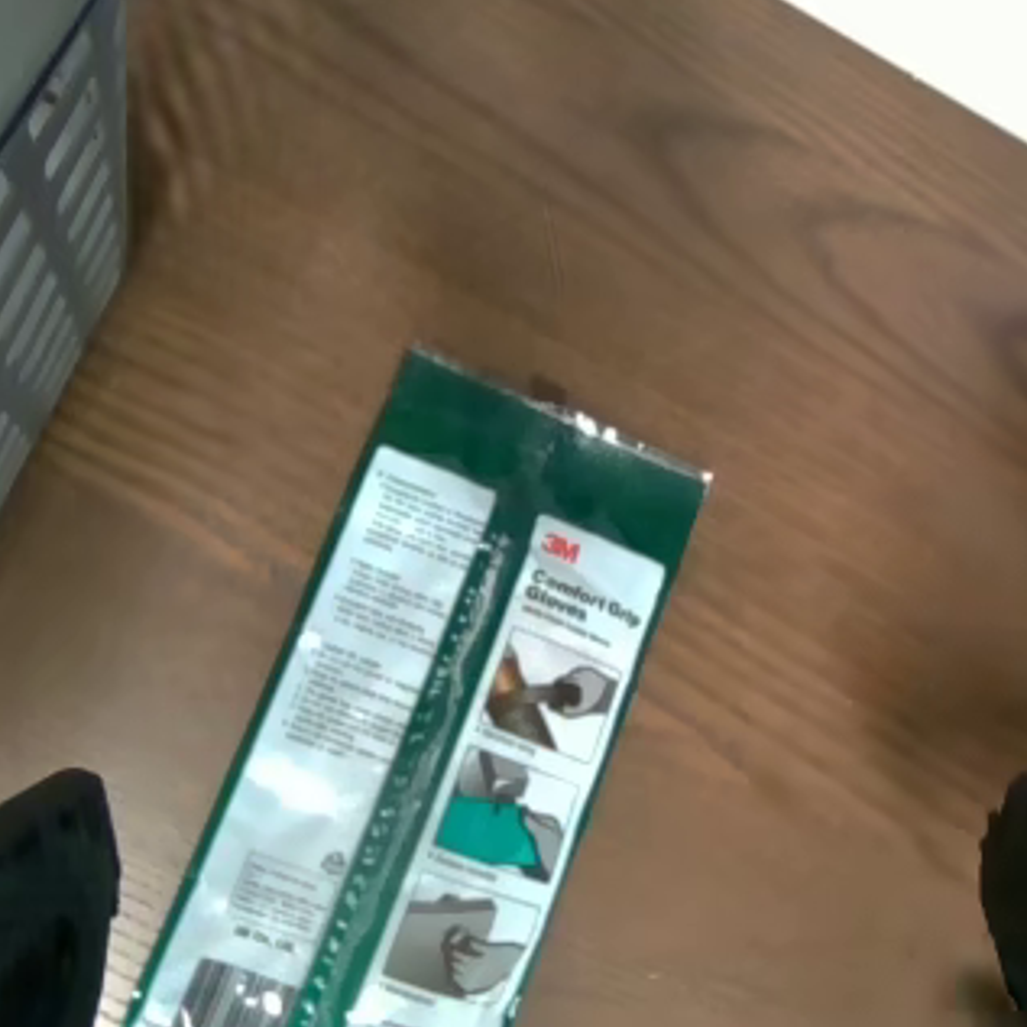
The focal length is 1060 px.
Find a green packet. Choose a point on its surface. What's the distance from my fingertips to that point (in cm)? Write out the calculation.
Where the fingertips would meet: at (535, 826), depth ~ 9.5 cm
Green packet: at (400, 814), depth ~ 39.6 cm
Ahead = object depth - fingertip depth = 39.6 - 9.5 = 30.1 cm
Right of the fingertips ~ -5.4 cm
Down from the fingertips ~ 10.2 cm
Straight-line distance = sqrt(ahead**2 + right**2 + down**2) = sqrt(30.1**2 + (-5.4)**2 + 10.2**2) = 32.2 cm
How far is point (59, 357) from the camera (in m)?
0.332
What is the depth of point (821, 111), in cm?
51.2
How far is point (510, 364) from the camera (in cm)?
45.2
